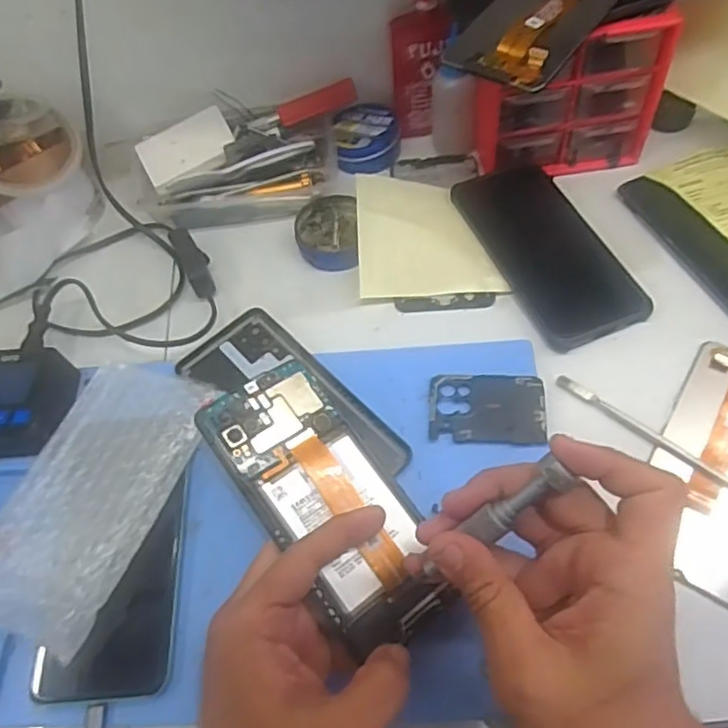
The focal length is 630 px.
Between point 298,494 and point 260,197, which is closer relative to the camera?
point 298,494

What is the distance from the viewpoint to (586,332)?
0.427 m

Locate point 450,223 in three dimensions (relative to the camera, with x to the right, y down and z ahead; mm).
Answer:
(65, -106, 475)

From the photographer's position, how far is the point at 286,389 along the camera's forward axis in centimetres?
36.1

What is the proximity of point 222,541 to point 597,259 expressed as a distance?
1.048 ft

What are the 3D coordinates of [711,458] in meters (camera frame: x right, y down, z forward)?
(0.205, 0.056, 0.372)

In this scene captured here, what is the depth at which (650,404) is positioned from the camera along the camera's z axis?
1.306ft

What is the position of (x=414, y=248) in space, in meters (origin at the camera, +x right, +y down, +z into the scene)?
(0.037, -0.085, 0.463)

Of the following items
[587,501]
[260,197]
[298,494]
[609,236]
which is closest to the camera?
[587,501]

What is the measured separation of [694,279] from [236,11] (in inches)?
16.13

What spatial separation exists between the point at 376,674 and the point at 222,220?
376 mm

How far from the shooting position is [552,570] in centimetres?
28.6

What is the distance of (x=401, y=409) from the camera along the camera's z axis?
40.6 cm

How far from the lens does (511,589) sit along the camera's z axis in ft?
0.894

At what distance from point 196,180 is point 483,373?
0.284 m

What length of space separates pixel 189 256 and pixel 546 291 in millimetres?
266

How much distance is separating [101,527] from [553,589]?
0.243m

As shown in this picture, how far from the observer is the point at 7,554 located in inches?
13.71

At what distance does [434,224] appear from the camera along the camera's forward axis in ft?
1.546

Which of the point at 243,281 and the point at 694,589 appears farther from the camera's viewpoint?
the point at 243,281

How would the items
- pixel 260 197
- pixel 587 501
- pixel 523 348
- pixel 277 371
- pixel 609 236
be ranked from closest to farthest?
pixel 587 501 → pixel 277 371 → pixel 523 348 → pixel 609 236 → pixel 260 197

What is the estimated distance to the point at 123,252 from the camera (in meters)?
0.507
